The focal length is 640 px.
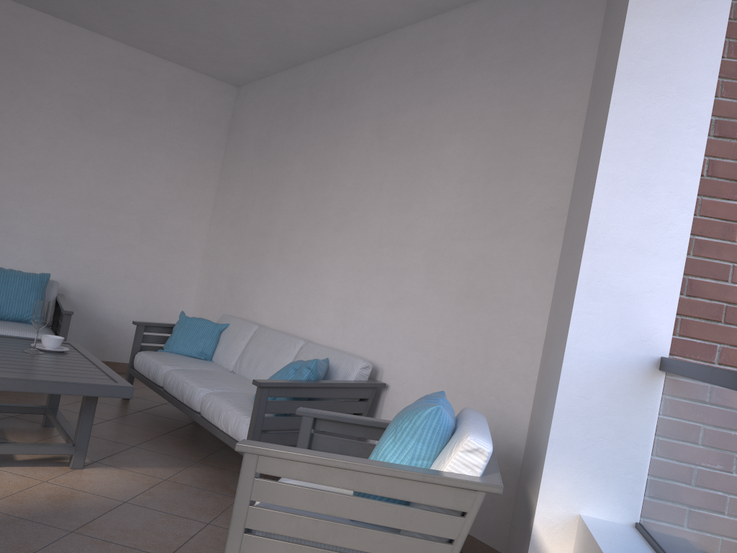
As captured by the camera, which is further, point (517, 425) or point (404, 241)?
point (404, 241)

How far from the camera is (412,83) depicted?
401 centimetres

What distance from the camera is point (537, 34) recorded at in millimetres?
3241

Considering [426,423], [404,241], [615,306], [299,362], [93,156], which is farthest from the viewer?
[93,156]

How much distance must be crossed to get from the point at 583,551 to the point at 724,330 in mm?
904

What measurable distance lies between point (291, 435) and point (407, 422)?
4.63 feet

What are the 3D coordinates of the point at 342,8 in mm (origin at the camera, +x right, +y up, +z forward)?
(-164, 1719, 4092)

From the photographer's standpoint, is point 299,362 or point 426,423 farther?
point 299,362

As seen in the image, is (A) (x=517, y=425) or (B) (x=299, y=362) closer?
(A) (x=517, y=425)

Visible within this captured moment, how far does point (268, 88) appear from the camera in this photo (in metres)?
5.70

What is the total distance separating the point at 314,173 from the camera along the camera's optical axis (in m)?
4.80

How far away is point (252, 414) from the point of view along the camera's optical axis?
10.6 ft

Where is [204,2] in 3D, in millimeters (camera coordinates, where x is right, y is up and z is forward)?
(-1138, 1896, 4419)

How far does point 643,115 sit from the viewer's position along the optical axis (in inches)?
91.1

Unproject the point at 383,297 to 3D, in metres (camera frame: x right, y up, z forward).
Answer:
(0.09, -0.13, 3.87)

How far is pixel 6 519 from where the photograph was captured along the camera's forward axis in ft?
8.10

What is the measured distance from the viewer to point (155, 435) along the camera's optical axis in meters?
4.03

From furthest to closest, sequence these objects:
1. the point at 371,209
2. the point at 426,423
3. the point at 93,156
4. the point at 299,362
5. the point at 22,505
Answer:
the point at 93,156
the point at 371,209
the point at 299,362
the point at 22,505
the point at 426,423

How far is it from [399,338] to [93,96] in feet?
12.1

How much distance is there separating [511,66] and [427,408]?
2.09 meters

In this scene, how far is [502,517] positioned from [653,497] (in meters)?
0.92

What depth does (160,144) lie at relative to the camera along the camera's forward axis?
19.3 feet

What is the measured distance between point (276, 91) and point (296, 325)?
2205 millimetres
